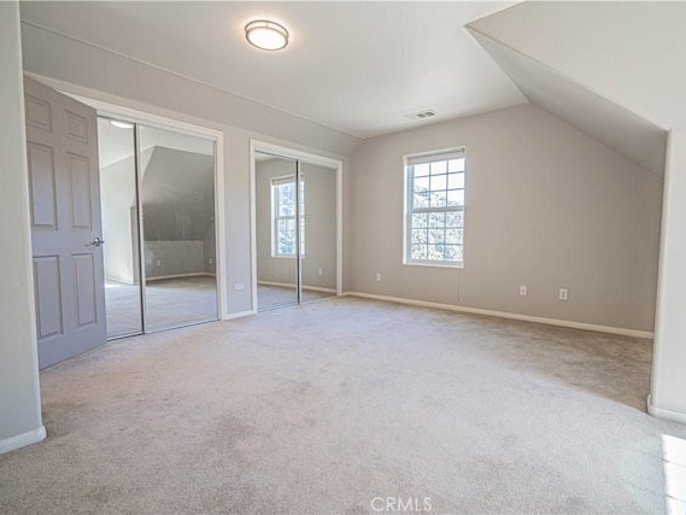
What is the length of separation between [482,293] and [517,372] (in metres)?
1.95

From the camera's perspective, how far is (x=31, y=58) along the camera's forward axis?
271cm

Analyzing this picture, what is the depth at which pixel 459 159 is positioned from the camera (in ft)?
14.9

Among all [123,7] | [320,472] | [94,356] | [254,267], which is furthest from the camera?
[254,267]

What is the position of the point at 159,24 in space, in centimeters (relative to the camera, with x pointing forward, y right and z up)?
(253, -128, 163)

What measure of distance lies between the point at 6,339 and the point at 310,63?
9.10 feet

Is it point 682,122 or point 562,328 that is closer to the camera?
point 682,122

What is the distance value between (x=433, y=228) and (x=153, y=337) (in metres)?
3.61

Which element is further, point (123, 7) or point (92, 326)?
point (92, 326)

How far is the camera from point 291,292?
19.0 feet

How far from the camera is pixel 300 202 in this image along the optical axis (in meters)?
5.27

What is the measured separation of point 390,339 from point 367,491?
1.99 metres

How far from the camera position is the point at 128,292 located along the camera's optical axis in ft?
18.0

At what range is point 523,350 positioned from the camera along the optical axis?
118 inches

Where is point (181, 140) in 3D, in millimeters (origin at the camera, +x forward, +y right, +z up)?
(4192, -1872, 1363)

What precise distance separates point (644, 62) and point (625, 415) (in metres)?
1.95

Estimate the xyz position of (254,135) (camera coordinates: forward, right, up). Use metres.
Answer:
(4.41, -1.08, 1.51)

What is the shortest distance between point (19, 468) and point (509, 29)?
11.8 feet

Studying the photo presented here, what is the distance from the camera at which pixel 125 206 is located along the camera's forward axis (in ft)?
15.0

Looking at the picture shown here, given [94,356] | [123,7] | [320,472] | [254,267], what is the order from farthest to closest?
1. [254,267]
2. [94,356]
3. [123,7]
4. [320,472]

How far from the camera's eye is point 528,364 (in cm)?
266

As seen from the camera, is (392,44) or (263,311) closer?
(392,44)

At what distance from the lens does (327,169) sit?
223 inches
